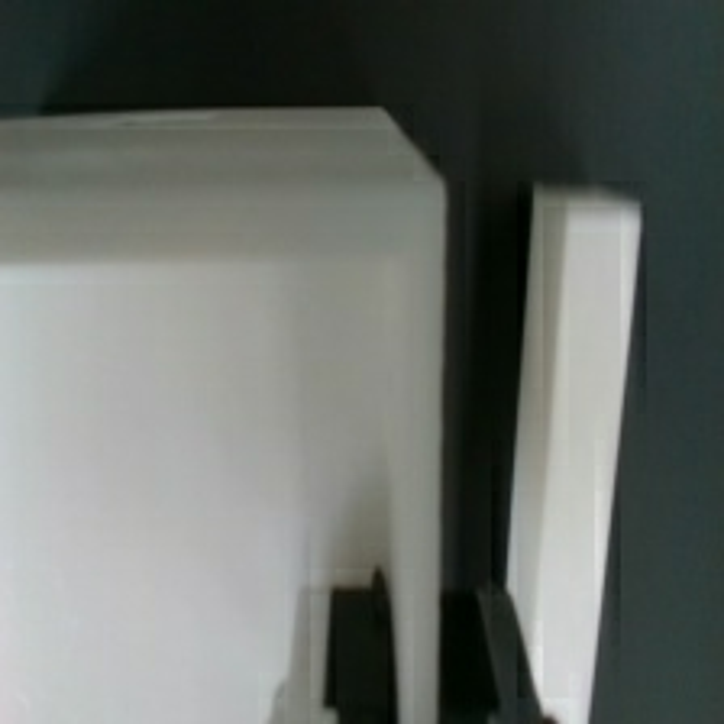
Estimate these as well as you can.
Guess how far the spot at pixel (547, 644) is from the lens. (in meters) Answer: Approximately 0.161 meters.
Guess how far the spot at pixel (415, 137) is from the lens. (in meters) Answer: Approximately 0.166 meters.
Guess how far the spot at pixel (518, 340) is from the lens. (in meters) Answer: Approximately 0.177 meters.
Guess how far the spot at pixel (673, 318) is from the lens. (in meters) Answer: Approximately 0.176 meters.
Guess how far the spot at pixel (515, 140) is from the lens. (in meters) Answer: Approximately 0.166 meters.
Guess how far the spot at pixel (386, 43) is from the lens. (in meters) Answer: Approximately 0.162 meters.
